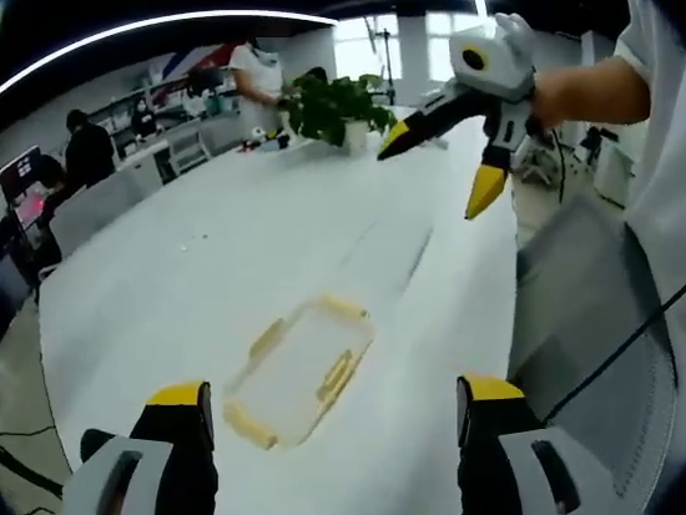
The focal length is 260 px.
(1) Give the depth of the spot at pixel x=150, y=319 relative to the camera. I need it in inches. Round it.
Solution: The spot at pixel x=150, y=319 sits about 14 in away.
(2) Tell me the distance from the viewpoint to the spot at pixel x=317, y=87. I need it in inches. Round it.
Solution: About 28 in.
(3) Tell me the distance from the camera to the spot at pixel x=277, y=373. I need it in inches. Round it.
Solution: Close to 11 in.
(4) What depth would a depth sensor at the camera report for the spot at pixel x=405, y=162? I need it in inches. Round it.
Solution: Its depth is about 30 in.
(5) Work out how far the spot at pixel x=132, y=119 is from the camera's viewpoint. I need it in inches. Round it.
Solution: I'd estimate 104 in.
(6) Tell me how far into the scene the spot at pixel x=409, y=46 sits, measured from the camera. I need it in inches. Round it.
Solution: It's 159 in away.
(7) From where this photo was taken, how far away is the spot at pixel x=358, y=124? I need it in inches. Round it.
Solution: The camera is 30 in from the spot at pixel x=358, y=124.
